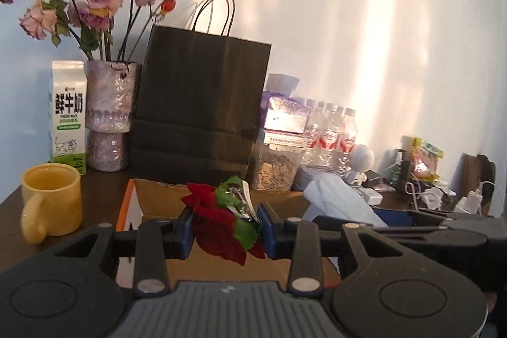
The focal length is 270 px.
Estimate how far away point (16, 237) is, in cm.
26.8
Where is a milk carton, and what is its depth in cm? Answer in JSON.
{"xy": [68, 83], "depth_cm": 42.6}
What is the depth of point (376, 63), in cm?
68.4
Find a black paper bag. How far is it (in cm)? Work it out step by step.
Position in the image: (200, 90)
Endpoints: (136, 99), (258, 118)
Apparent size = √((258 - 136)² + (118 - 99)²) = 123 px
Real size ≈ 25.9 cm
Depth = focal length × real size / apparent size = 270 × 25.9 / 123 = 56.9 cm
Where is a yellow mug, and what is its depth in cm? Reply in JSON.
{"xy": [56, 207], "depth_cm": 29.4}
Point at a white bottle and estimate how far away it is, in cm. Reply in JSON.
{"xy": [348, 135], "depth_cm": 68.5}
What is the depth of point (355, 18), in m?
0.636
